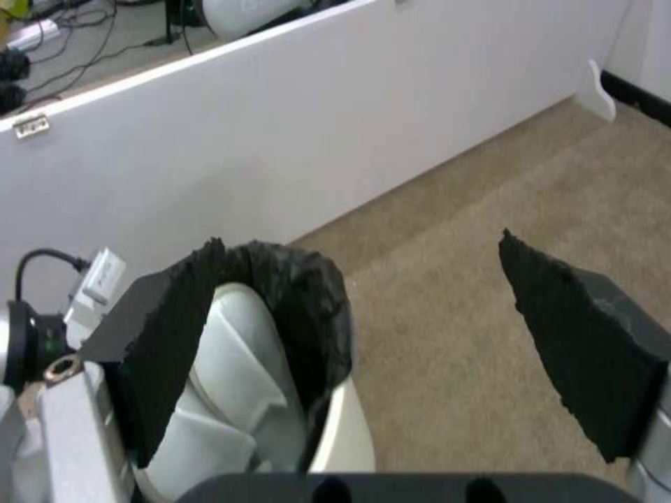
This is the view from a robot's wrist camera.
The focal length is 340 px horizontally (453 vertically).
Along the viewing direction, how far away is the surface at column 423, row 227? Roughly is fine. ~0.92m.
In this image, is the surface at column 379, row 302 over 0.52m away from the camera? Yes.
Estimate how far the surface at column 379, row 302 lies from the surface at column 423, row 227 in the physical scene. Roughly is fine. ~0.23m.
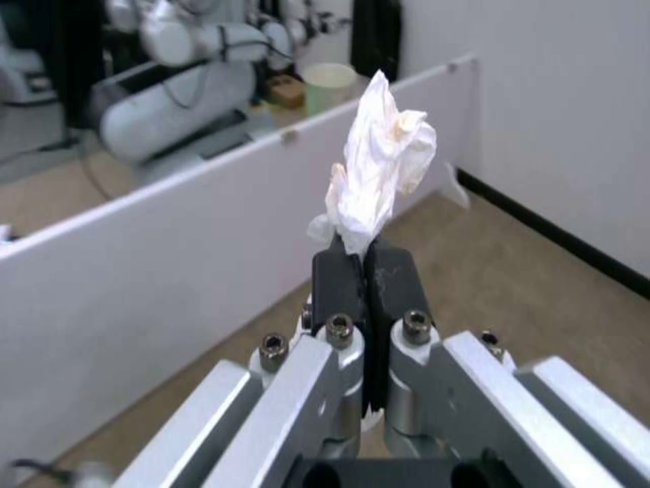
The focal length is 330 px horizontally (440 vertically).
Along the viewing direction, how far away is the surface at column 117, row 238? Roughly is fine. ~0.64m.
In this image, is the surface at column 645, row 313 over 0.4m away from the camera? Yes.
Estimate how far the surface at column 117, row 238 lies from the surface at column 645, row 313 in the physical scene. Roughly is fine. ~1.45m.
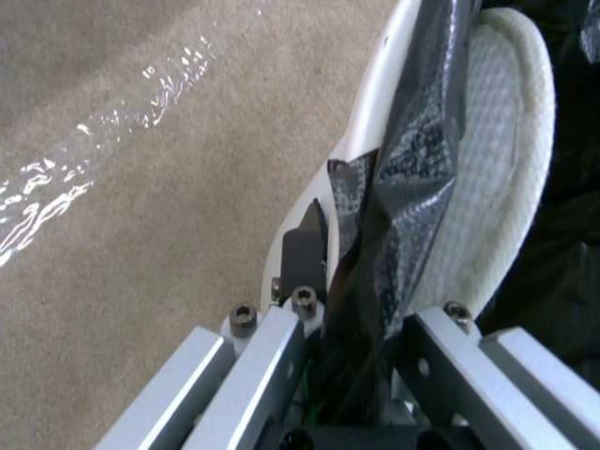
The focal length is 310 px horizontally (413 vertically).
Along the viewing direction, how far away is the surface at column 250, row 220? Roughly is fine. ~0.41m.
In this image, is the surface at column 40, row 173 over 0.1m away from the camera? Yes.
Estimate how far the surface at column 250, row 220 lies from the surface at column 320, row 292 in the physical scene. Roughly is fine. ~0.31m.
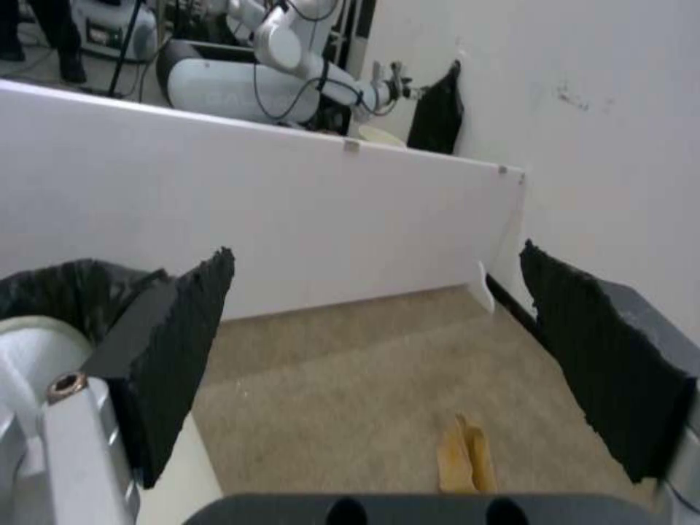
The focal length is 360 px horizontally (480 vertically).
Along the viewing direction, how far away is the surface at column 469, row 400? Roughly is fine. ~1.03m.
In this image, is the surface at column 467, row 325 over 2.3m away from the camera? No.
Estimate how far the surface at column 467, row 325 lies from the surface at column 469, row 400 in the physical scene. Roughly is fine. ~0.32m.
